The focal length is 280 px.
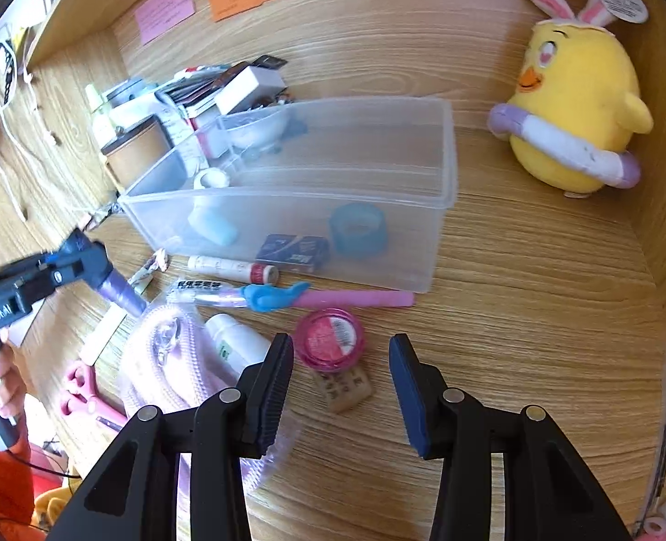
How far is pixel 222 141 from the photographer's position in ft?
0.99

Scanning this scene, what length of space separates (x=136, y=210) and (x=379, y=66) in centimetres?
31.9

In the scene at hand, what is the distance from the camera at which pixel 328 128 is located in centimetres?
25.8

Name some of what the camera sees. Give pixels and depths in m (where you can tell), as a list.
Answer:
- blue clip [272,297]: 0.151 m
- white roll [211,179]: 0.260 m
- bagged pink rope [169,358]
- dark small box [294,251]: 0.177 m
- light blue tube [213,227]: 0.183 m
- teal tape roll [358,229]: 0.142 m

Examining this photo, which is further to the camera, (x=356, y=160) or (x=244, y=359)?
(x=356, y=160)

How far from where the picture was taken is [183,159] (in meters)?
0.25

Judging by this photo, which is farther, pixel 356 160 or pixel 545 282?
pixel 356 160

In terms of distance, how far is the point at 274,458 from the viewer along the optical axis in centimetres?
12.0

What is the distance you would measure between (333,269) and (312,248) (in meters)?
0.02

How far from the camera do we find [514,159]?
0.820 feet

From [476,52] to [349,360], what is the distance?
13.94 inches

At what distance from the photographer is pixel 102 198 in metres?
0.41

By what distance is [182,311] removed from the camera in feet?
0.46

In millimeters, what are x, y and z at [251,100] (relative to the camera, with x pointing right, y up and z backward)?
(-109, 226, -318)

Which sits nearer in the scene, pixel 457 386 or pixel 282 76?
pixel 457 386

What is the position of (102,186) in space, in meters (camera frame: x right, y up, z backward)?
(-0.449, 0.164, -0.399)

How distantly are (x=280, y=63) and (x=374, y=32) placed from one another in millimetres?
135

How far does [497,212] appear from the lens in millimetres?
203
